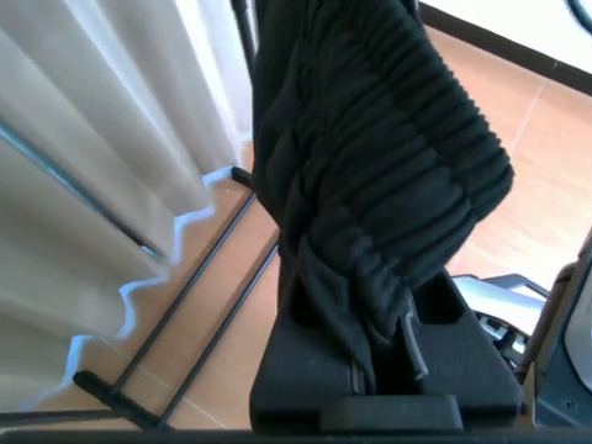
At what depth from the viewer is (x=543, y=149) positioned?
4.654 ft

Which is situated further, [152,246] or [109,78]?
[152,246]

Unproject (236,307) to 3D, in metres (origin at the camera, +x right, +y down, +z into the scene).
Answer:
(-0.184, 0.267, 1.273)

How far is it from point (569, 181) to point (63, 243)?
1576mm

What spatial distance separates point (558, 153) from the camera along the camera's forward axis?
1.41m

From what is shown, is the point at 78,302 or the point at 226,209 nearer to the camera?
the point at 78,302

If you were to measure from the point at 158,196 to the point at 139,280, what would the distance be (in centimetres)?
27.6

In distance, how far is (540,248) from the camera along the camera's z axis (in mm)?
1276

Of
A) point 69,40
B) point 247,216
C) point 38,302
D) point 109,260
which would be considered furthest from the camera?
point 247,216

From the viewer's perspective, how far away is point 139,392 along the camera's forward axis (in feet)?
3.96

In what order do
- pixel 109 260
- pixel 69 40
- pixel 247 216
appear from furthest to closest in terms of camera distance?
pixel 247 216 → pixel 109 260 → pixel 69 40

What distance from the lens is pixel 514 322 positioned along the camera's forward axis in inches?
36.31

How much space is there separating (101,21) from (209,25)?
0.32 m

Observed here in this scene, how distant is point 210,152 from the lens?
132.2cm

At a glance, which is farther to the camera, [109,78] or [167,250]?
[167,250]

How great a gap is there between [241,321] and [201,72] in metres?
0.72

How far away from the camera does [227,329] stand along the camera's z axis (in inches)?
49.45

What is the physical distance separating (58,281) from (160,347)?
0.38m

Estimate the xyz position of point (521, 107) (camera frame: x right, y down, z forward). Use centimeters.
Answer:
(87.7, -44.6, 149.7)

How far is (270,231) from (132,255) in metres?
0.43

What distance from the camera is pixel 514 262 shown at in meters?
1.27

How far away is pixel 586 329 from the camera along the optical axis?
0.32 metres

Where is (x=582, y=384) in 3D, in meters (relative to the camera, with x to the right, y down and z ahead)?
(0.238, 0.135, 0.313)
